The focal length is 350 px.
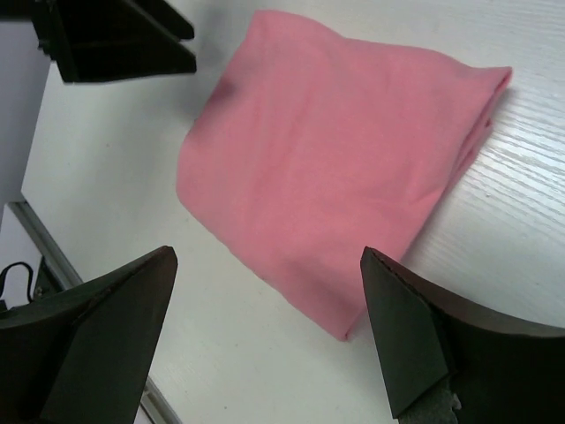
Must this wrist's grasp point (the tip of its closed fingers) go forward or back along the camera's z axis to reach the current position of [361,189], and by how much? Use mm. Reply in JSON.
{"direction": "forward", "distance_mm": 90}

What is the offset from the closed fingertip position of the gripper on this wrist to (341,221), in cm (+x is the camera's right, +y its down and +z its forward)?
(4.7, -1.4, 9.2)

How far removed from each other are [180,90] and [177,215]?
0.470 ft

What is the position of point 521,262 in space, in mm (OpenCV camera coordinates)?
(146, 28, 210)

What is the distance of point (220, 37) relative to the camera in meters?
0.360

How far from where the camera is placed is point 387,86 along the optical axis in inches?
9.15

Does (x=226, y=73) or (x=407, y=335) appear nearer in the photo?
(x=407, y=335)

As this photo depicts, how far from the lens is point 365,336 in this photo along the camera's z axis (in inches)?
10.52

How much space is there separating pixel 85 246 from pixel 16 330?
52.5 cm

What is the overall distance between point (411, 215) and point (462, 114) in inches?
2.69

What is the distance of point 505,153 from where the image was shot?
21.5 centimetres

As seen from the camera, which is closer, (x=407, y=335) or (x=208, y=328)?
(x=407, y=335)

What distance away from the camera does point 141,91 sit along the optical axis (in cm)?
44.0

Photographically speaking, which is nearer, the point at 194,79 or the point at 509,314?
the point at 509,314

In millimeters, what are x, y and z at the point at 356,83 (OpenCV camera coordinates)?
(52, -95, 245)

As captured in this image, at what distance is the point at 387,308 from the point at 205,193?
229mm

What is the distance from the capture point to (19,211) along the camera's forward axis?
0.662 m

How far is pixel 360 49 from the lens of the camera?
246 millimetres

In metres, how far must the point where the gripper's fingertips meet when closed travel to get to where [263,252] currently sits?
0.127

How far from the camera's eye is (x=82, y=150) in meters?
0.528

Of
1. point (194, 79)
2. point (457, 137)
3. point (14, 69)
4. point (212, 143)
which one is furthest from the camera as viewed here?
point (14, 69)

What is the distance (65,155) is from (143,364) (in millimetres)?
562

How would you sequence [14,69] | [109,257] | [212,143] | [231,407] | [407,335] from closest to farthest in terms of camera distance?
[407,335] < [212,143] < [231,407] < [109,257] < [14,69]

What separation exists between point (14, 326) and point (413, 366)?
3.64 inches

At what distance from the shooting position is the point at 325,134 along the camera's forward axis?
255mm

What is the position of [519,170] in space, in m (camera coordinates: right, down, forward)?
(0.146, -0.029, 0.211)

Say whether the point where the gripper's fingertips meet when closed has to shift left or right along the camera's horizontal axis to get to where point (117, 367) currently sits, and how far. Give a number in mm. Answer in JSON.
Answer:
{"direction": "left", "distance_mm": 41}
